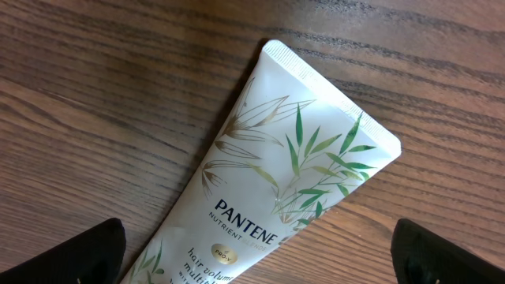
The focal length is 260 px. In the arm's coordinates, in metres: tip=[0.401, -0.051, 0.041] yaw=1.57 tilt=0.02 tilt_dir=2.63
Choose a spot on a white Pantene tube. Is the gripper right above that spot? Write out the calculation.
White Pantene tube: at (301, 147)
Spot straight below the gripper: (250, 207)
Offset right in the picture ≈ 0.021 m
Offset up in the picture ≈ 0.023 m
Picture right, in the arm's axes = (cos(yaw), sin(yaw)) = (cos(1.57), sin(1.57)) = (0.001, 1.000)
Picture up, in the arm's axes = (-sin(yaw), cos(yaw)) = (-1.000, 0.001)
Move = offset right × picture right + offset up × picture up = 0.021 × (0.001, 1.000) + 0.023 × (-1.000, 0.001) = (-0.023, 0.021) m
New position = tip + move = (0.401, -0.051) + (-0.023, 0.021) = (0.378, -0.030) m
Length of the move = √((-0.023)² + 0.021²) = 0.031 m
Lined up (within 0.02 m)? 0.031 ≥ 0.02, so no
